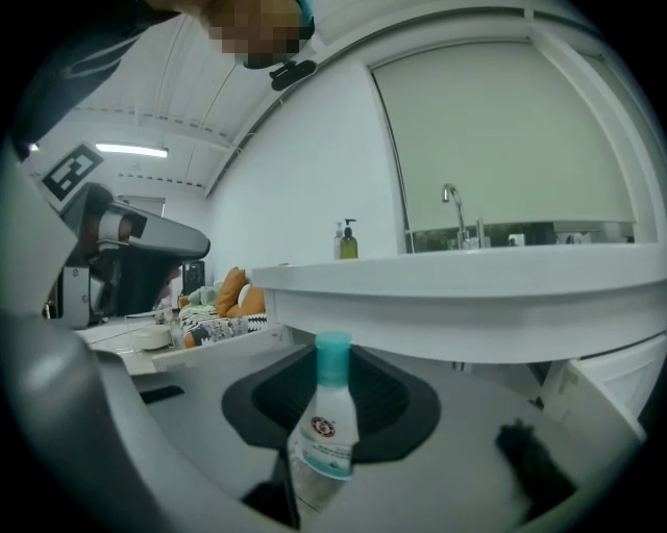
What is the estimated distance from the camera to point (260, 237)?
134.8 centimetres

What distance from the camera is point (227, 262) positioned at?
195.6cm

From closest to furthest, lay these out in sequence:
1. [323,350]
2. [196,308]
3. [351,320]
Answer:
[323,350] < [351,320] < [196,308]

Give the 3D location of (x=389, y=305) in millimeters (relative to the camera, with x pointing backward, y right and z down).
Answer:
(-210, 75, 54)

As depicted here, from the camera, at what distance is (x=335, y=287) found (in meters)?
0.22

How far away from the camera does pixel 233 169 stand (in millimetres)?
2002

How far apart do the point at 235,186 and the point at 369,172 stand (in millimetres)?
2101

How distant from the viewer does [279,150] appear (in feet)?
3.95

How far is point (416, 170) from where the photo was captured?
724 mm

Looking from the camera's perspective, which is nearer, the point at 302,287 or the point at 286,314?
the point at 302,287

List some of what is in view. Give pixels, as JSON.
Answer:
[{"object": "teal-capped bottle", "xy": [324, 431]}]

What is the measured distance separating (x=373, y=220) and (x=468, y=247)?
41.6 cm

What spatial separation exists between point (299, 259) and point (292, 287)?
2.529ft

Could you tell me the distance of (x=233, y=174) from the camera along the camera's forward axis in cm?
197.7

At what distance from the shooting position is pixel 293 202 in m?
1.06

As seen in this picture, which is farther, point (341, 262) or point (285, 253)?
point (285, 253)

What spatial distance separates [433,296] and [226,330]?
0.76 metres

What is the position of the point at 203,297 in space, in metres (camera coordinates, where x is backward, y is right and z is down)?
(-1.501, -1.546, 0.352)
